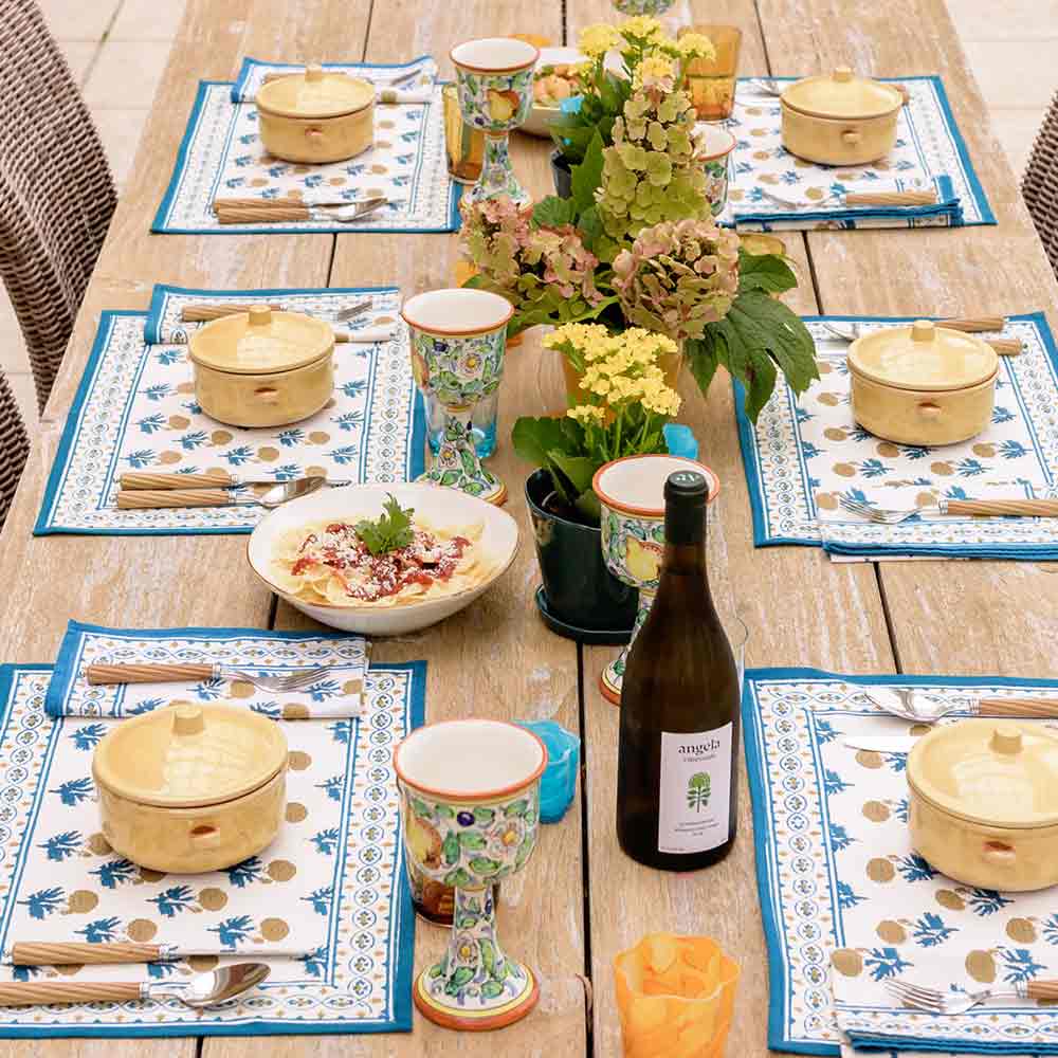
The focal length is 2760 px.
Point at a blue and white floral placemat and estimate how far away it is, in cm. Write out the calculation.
Position in the image: (189, 441)
Opposite edges: (56, 454), (412, 384)
Size in pixels = √((412 − 56)² + (454 − 384)²) = 363 px
Physical size ≈ 35.2 cm
Distance from the camera = focal length × physical size ÷ size in pixels = 2760 × 35.2 ÷ 363 = 267.6 cm
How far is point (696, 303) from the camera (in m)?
2.425
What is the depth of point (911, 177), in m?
3.187
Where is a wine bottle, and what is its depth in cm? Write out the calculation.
Position in the image: (680, 709)
Opposite edges: (674, 868), (687, 471)
Size in pixels = √((687 − 674)² + (868 − 471)²) = 397 px
Physical size ≈ 29.3 cm
Distance from the camera = focal length × physical size ÷ size in pixels = 2760 × 29.3 ÷ 397 = 203.7 cm
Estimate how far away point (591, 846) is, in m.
2.122
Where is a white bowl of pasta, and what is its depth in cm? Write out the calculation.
Position in the image: (382, 555)
Opposite edges: (251, 560), (515, 549)
Size in pixels = √((515 − 251)² + (560 − 549)²) = 264 px
Physical size ≈ 23.0 cm
Distance from the camera = focal length × physical size ÷ size in pixels = 2760 × 23.0 ÷ 264 = 240.5 cm
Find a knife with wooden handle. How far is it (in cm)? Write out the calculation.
Position in the image: (131, 953)
Opposite edges: (8, 953), (307, 953)
Size in pixels = 307 − 8 = 299 px
Physical size ≈ 21.6 cm
Distance from the camera = focal length × physical size ÷ size in pixels = 2760 × 21.6 ÷ 299 = 199.4 cm
